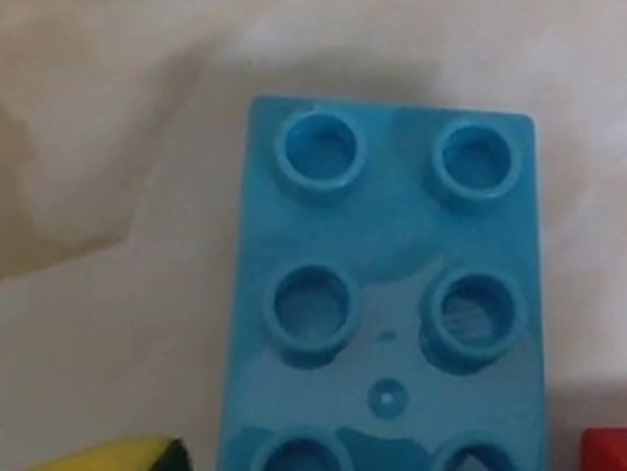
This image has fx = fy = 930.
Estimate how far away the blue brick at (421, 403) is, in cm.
8.8
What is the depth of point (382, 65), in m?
0.120
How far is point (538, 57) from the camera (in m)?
0.123
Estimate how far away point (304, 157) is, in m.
0.098
